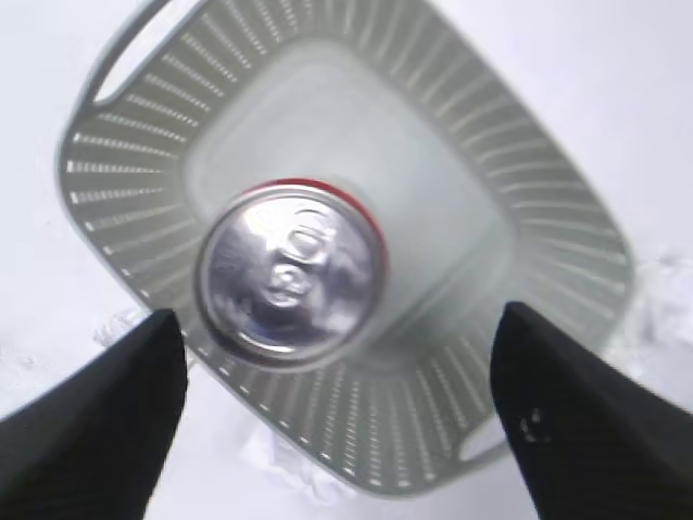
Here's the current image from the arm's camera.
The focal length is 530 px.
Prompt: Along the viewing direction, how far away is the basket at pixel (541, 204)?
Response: 9.4 in

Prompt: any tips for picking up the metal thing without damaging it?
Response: grip it gently around its sides so the thin metal doesn't get dented.

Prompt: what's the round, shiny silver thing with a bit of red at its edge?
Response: the top of a drink can

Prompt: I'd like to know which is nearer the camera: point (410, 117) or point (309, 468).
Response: point (410, 117)

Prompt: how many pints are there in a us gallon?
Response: 8 pints

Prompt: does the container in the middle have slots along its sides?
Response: yes, its sloping sides are lined with narrow slots.

